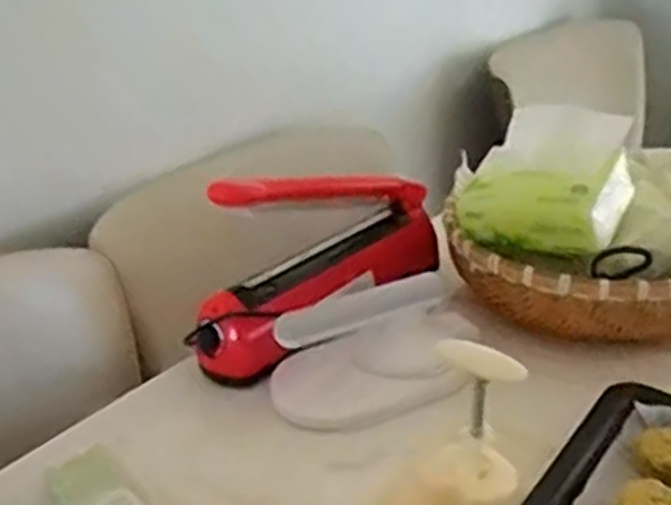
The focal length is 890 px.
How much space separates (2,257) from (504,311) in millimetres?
485

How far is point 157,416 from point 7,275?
20.8 cm

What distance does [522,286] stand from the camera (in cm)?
81.9

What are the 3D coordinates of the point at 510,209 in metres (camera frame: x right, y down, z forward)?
(0.160, -0.040, 0.822)

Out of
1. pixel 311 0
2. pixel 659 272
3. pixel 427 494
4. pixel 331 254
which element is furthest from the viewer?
pixel 311 0

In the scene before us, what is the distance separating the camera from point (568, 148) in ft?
2.599

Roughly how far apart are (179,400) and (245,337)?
0.082 meters

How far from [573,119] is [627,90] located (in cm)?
92.7

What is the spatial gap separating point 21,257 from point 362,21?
0.873m

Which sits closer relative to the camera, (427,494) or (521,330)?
(427,494)

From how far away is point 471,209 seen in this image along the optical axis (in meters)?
0.840

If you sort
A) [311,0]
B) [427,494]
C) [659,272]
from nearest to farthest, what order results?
1. [427,494]
2. [659,272]
3. [311,0]

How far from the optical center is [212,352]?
0.799 metres

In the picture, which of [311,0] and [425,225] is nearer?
[425,225]

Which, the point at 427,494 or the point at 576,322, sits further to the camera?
the point at 576,322

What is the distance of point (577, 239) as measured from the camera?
0.789 m

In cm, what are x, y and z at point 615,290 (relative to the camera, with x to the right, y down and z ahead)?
(24.6, 3.4, 79.0)

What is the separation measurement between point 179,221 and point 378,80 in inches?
29.10

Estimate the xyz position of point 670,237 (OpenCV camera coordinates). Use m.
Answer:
(0.301, -0.013, 0.810)

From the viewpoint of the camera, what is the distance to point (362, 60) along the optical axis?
1622 millimetres

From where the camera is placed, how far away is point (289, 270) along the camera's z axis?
0.845 metres

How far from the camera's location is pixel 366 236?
3.020 feet

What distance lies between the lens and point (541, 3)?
69.84 inches
